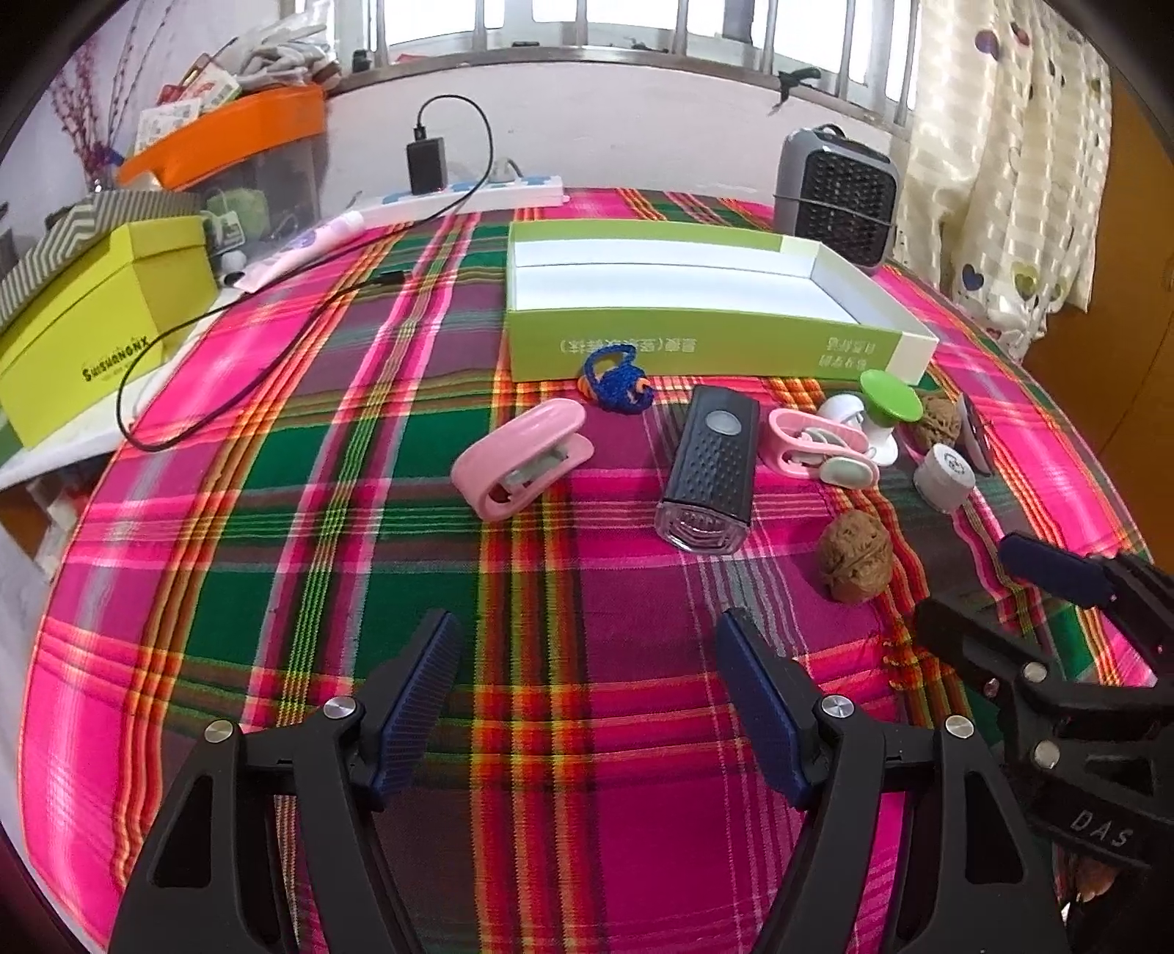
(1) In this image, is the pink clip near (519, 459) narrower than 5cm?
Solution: Yes.
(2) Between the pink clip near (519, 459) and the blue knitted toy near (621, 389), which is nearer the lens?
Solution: pink clip
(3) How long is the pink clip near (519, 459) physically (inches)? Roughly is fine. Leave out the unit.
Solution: 2
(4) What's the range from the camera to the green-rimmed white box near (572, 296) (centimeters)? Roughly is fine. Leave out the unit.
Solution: 25
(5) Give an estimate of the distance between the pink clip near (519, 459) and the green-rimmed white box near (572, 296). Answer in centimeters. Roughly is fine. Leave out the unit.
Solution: 16
